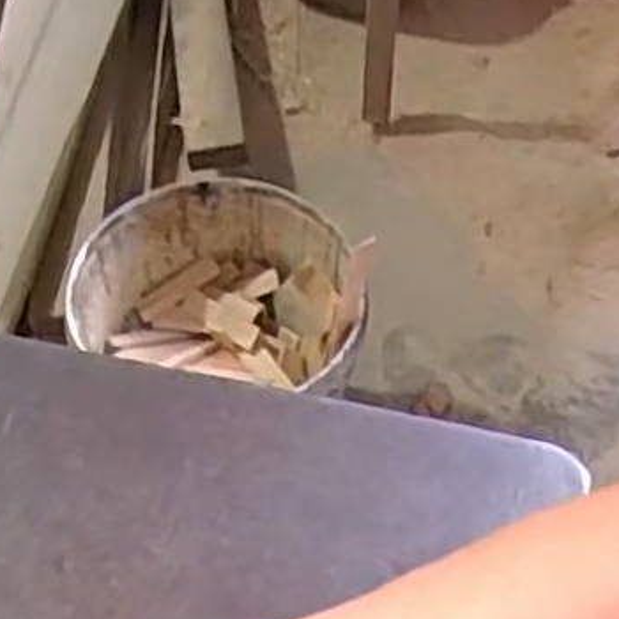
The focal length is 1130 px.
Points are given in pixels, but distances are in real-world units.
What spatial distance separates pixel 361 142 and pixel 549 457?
111.6 cm

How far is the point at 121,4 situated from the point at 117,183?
29.2 centimetres

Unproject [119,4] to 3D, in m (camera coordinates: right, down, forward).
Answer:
(-0.263, -0.425, 1.587)

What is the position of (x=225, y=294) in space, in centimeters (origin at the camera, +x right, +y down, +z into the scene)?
(-9.0, -1.7, 123.9)

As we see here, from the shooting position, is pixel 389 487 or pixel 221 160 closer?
pixel 389 487

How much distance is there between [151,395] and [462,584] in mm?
253

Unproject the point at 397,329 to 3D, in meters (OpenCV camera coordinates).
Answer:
(0.112, 0.025, 1.437)

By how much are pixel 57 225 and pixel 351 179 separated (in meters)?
0.41

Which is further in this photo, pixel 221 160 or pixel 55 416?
pixel 221 160

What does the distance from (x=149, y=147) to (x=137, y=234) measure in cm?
32.1

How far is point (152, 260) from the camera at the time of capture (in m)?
1.24

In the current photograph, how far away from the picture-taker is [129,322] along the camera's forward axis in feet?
4.09

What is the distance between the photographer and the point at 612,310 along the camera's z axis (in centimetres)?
142.5

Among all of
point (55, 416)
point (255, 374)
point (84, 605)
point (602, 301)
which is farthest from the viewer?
point (602, 301)

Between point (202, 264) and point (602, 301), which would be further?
point (602, 301)

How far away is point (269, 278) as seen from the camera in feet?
4.04

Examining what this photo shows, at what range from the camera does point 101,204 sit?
1.44 metres

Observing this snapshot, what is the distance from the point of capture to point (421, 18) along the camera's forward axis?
1.69 m

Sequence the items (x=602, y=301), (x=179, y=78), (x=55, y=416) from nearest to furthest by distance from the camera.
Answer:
1. (x=55, y=416)
2. (x=602, y=301)
3. (x=179, y=78)

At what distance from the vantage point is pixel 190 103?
1557mm

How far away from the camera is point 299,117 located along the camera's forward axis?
1.66 metres

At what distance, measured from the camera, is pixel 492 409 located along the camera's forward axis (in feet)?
4.50

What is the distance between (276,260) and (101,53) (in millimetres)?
458
